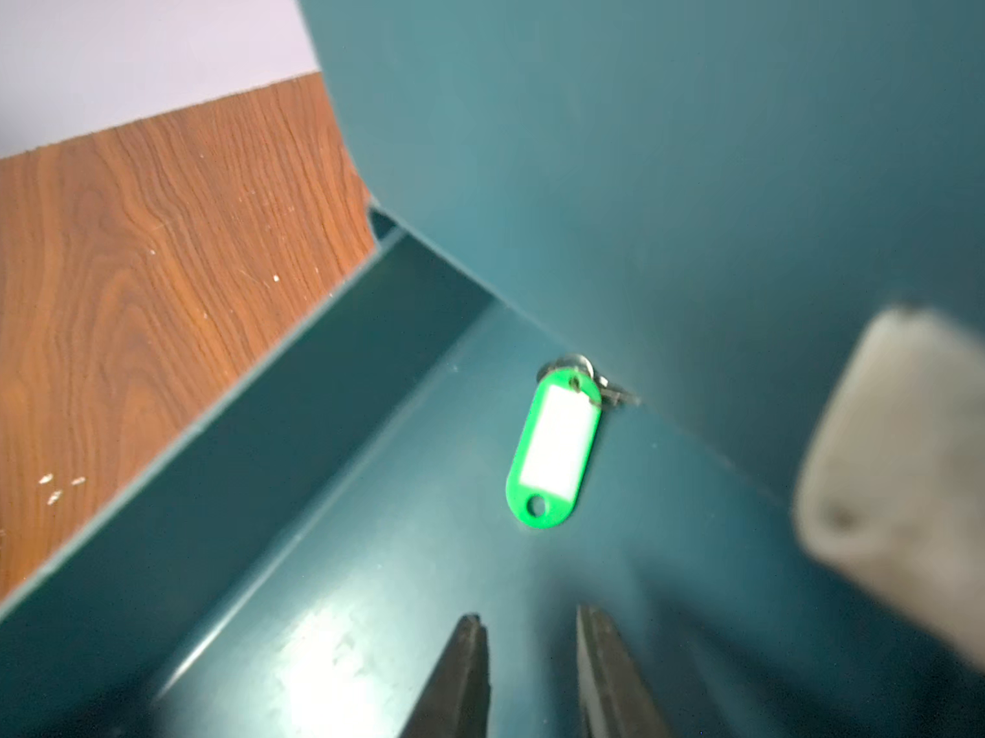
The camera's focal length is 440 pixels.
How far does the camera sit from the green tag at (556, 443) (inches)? 5.8 inches
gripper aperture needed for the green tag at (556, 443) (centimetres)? 2.3 centimetres
